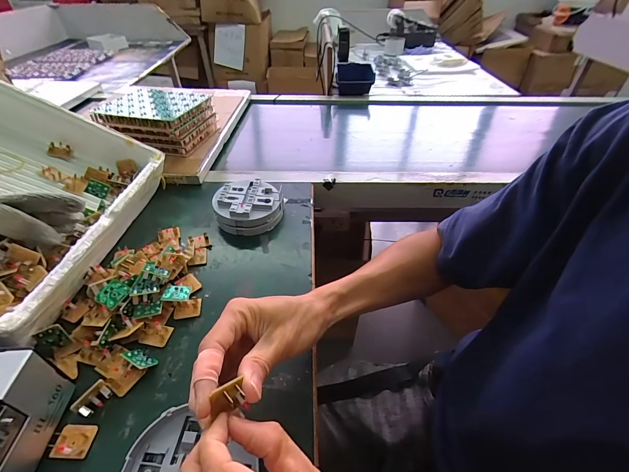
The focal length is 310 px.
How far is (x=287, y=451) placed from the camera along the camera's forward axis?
0.191 meters

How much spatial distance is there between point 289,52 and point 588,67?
1809 millimetres

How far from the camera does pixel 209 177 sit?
58.3 cm

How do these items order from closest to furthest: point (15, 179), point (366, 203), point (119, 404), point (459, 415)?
point (119, 404) → point (459, 415) → point (15, 179) → point (366, 203)

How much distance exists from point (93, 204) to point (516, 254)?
55.2 cm

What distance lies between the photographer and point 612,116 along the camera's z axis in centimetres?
23.4

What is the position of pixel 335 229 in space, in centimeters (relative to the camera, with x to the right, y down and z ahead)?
(6.0, -2.0, 88.5)

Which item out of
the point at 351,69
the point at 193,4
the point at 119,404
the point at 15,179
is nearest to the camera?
the point at 119,404

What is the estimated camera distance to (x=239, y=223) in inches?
17.81

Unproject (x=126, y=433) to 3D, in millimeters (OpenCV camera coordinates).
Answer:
(-170, 178, 278)

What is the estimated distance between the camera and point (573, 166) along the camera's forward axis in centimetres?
24.4

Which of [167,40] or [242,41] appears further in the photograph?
[242,41]

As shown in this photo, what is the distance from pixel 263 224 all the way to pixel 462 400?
334mm

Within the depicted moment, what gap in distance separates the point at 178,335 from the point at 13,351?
134mm

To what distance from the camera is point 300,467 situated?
185 millimetres

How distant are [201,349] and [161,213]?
0.355m

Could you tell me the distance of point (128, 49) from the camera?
1.282m

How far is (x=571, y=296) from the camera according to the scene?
0.766 feet

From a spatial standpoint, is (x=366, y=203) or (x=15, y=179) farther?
(x=366, y=203)

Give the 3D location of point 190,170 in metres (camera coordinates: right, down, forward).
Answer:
(-0.239, -0.127, 0.596)

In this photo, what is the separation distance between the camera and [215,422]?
0.188 m

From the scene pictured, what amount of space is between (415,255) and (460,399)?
16.5 centimetres

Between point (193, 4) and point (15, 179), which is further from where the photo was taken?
point (193, 4)
